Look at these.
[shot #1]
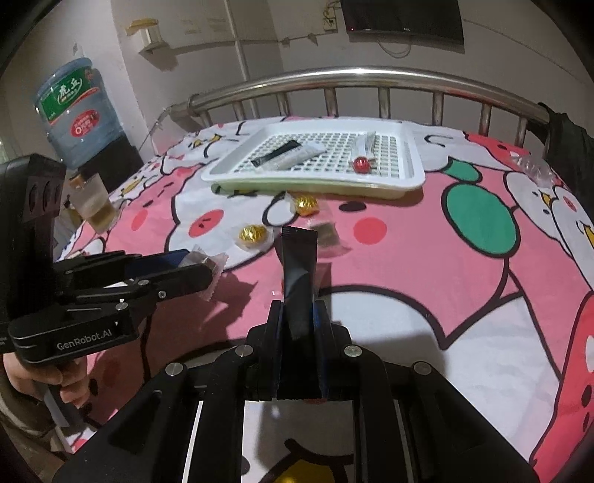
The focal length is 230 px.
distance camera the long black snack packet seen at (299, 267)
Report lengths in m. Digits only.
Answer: 0.135
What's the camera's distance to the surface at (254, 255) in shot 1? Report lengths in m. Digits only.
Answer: 0.233
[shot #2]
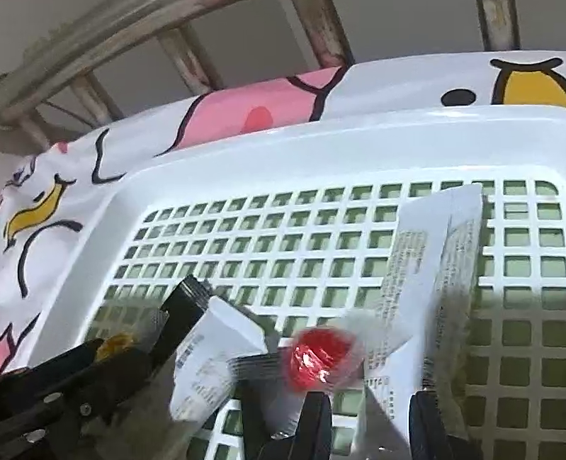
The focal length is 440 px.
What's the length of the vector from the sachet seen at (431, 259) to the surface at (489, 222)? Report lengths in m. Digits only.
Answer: 0.041
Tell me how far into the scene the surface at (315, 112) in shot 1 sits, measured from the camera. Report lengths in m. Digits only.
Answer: 1.464
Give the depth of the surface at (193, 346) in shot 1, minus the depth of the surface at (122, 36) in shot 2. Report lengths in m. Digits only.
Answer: -0.194
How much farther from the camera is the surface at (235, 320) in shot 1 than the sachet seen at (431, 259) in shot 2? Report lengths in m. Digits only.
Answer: 0.024
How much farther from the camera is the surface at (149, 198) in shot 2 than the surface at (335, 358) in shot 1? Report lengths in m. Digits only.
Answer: 0.234
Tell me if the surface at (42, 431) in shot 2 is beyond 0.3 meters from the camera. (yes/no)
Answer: no
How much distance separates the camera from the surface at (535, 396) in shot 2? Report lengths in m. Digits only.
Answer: 0.122
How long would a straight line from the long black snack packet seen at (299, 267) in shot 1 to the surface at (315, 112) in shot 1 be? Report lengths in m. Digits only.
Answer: 1.674
